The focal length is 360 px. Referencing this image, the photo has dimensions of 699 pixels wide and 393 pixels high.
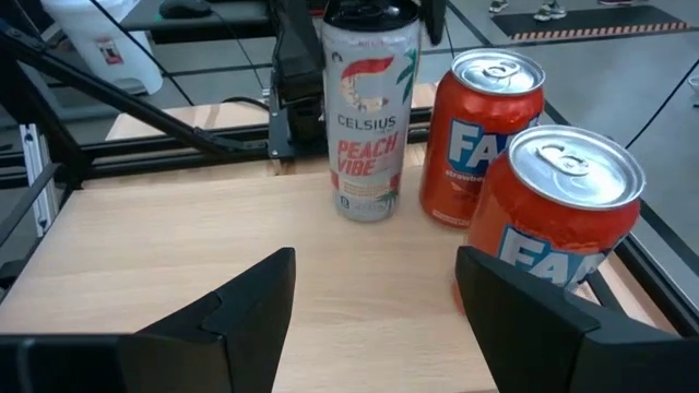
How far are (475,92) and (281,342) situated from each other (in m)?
0.180

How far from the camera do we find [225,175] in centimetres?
55.0

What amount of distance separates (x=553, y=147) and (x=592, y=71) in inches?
113.53

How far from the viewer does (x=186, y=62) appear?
266.7 cm

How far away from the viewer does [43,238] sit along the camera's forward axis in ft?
0.967

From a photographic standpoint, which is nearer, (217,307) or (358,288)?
(217,307)

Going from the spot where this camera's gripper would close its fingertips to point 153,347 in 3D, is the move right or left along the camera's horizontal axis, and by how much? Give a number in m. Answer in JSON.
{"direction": "left", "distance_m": 0.033}

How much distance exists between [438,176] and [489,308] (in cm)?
18.3

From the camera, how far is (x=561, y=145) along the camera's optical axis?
16.8 centimetres

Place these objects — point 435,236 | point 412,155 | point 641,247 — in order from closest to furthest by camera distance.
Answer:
point 435,236 < point 641,247 < point 412,155

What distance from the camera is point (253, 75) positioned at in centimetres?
249.5

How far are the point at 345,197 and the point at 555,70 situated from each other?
2747 millimetres

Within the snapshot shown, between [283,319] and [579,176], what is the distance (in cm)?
14.2

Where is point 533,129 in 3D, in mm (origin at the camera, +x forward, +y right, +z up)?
(178, 96, 35)

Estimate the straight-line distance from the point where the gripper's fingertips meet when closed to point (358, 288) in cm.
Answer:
15.5

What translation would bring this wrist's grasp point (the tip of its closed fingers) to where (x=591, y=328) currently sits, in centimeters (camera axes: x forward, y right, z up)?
(-5.1, 3.1, -0.3)

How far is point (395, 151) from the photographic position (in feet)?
0.808

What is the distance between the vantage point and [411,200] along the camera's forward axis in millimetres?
314

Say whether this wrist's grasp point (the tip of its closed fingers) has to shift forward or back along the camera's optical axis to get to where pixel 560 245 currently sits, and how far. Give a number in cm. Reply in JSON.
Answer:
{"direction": "forward", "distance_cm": 4.8}

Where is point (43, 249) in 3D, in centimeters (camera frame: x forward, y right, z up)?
(28.7, -24.8, -4.2)

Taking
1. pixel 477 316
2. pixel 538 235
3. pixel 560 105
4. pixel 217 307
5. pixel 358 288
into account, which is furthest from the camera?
pixel 560 105

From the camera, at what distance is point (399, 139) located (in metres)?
0.240

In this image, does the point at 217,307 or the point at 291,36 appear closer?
the point at 217,307

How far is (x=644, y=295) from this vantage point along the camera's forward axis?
1.301ft

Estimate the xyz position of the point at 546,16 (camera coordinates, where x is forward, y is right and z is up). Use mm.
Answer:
(3036, 1751, 1575)

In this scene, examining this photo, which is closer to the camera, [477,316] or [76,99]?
[477,316]

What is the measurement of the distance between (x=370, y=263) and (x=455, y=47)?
281.6 cm
